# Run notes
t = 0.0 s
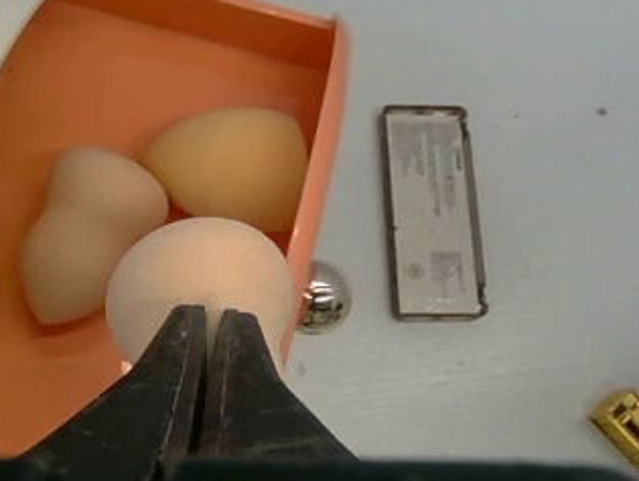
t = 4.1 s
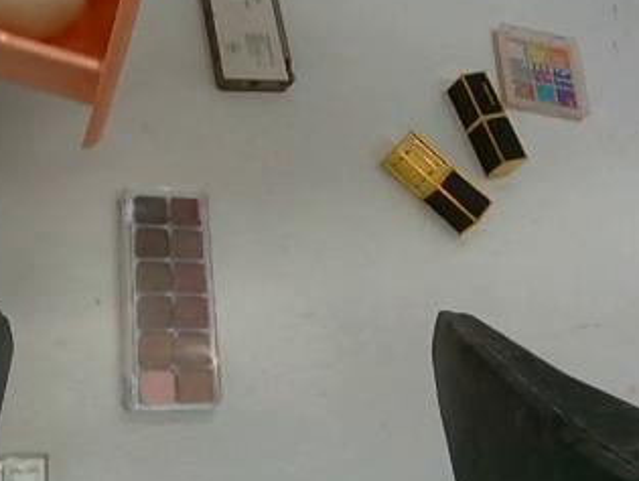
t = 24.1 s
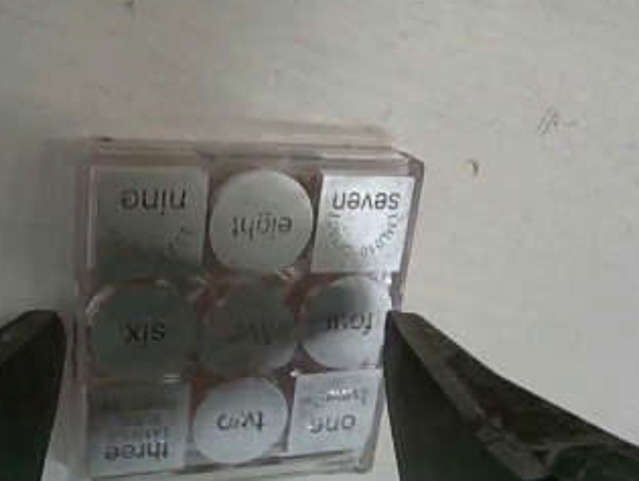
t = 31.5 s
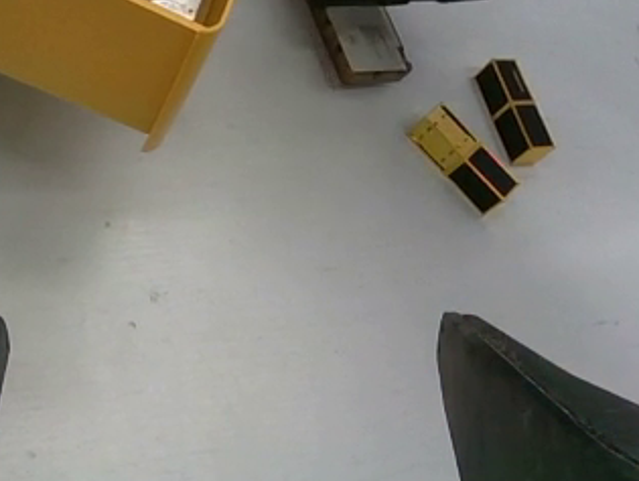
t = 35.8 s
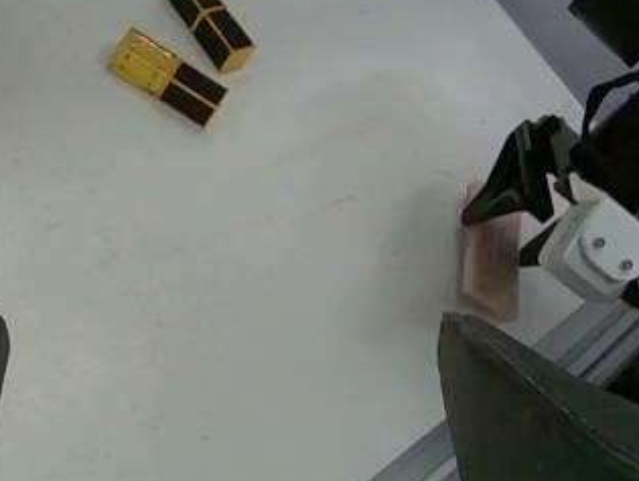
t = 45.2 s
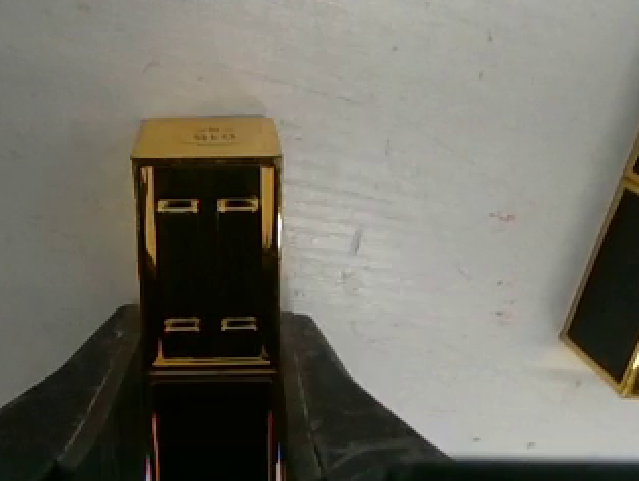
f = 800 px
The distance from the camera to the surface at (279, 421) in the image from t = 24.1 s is 159mm.
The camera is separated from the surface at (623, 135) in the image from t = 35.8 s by 478mm.
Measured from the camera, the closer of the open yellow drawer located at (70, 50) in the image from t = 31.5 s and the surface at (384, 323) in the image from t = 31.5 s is the open yellow drawer located at (70, 50) in the image from t = 31.5 s.
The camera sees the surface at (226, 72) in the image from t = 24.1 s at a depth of 144mm.
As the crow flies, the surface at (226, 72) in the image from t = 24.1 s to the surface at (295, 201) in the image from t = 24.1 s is 27mm.
